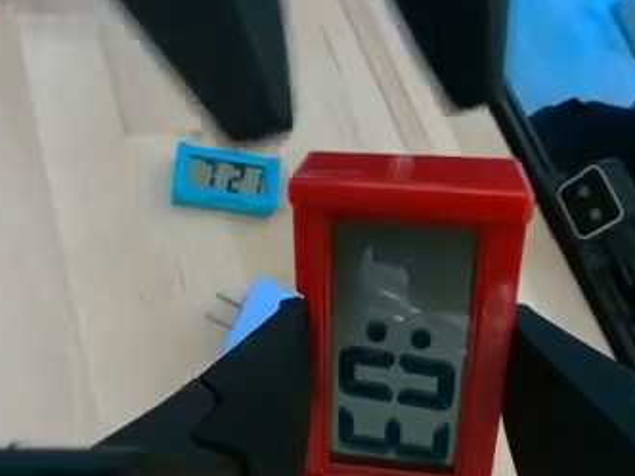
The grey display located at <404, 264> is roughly 2.2 cm across.
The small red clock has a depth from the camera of 9.0 cm.
